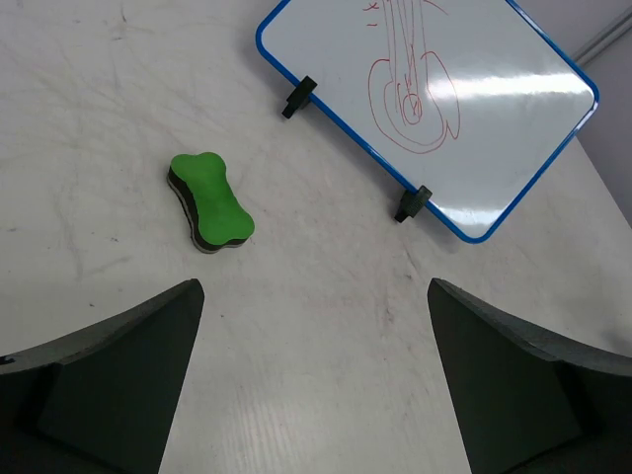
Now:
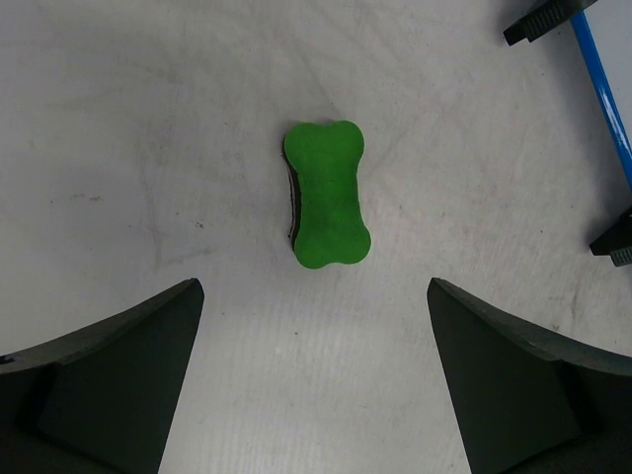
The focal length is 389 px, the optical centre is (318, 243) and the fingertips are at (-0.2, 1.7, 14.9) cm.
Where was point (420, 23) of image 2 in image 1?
[233, 113]
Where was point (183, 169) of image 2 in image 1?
[92, 201]
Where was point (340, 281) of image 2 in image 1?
[242, 267]
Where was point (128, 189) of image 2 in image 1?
[45, 219]
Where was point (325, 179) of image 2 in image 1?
[207, 184]
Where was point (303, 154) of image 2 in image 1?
[186, 171]
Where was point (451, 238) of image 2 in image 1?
[308, 226]
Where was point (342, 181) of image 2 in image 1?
[218, 184]
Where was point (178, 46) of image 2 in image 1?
[75, 129]
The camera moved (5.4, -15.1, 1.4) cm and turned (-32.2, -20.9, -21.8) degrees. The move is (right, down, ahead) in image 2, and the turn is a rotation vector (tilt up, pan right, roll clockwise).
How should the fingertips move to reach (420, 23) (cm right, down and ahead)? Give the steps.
Same point in image 1: (233, 113)
Lens distortion: small
Corrected for the turn = (233, 113) rotated by (32.2, 20.9, 21.8) degrees = (514, -240)
Parallax in y = -240 − 23 = -263 px
Pixels from centre = -240 − 243 = -483 px
Depth = (focal length × move down − pixels from centre × move ahead) ÷ parallax = (389 × (-15.1) − (-483) × 1.4) ÷ (-263) = (-5873.9 − (-676.2)) ÷ (-263) = -5197.7 ÷ (-263) = 19.8 cm
Right of the camera ≈ 5.2 cm
Down from the camera ≈ -11.4 cm
Offset = (right, down, depth) − fingertips = (5.2, -11.4, 19.8) − (-0.2, 1.7, 14.9) = (5.4, -13.1, 4.9) cm
Is that point where the fingertips would close? no
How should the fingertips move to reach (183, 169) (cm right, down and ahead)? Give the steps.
Same point in image 1: (92, 201)
Lens distortion: small
Corrected for the turn = (92, 201) rotated by (32.2, 20.9, 21.8) degrees = (297, -112)
Parallax in y = -112 − 169 = -281 px
Pixels from centre = -112 − 243 = -355 px
Depth = (focal length × move down − pixels from centre × move ahead) ÷ parallax = (389 × (-15.1) − (-355) × 1.4) ÷ (-281) = (-5873.9 − (-497)) ÷ (-281) = -5376.9 ÷ (-281) = 19.1 cm
Right of the camera = (x − centre x) × depth ÷ focal length = (183 − 318) × 19.1 ÷ 389 = -6.6 cm
Down from the camera = (y − centre y) × depth ÷ focal length = (169 − 243) × 19.1 ÷ 389 = -3.6 cm
Offset = (right, down, depth) − fingertips = (-6.6, -3.6, 19.1) − (-0.2, 1.7, 14.9) = (-6.4, -5.3, 4.2) cm
Is that point where the fingertips would close? no
